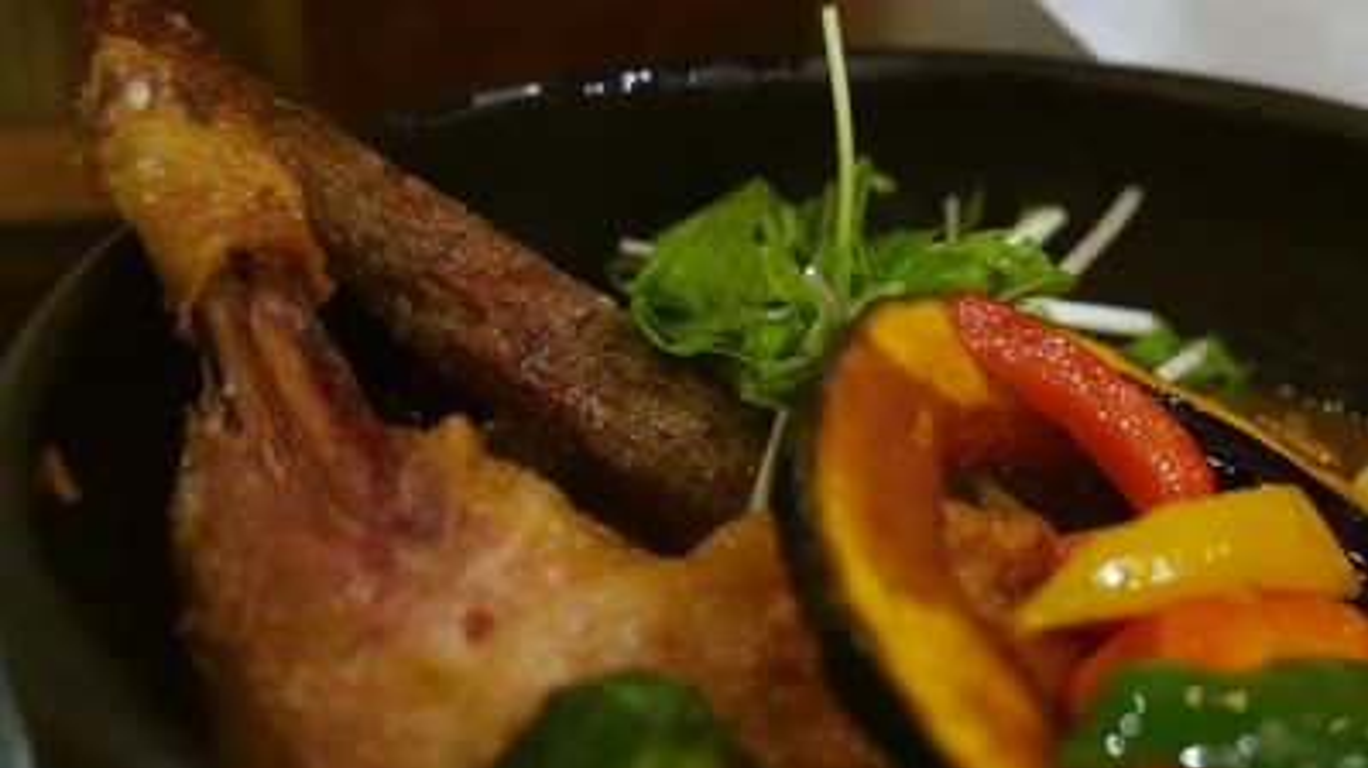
the red bell pepper strip near (1088,402) depth (from camera) (cm) ... 30.9
estimated width of the red bell pepper strip near (1088,402) (cm) ... 0.8
distance from camera to the leafy green herb near (773,293) (cm) ... 35.0
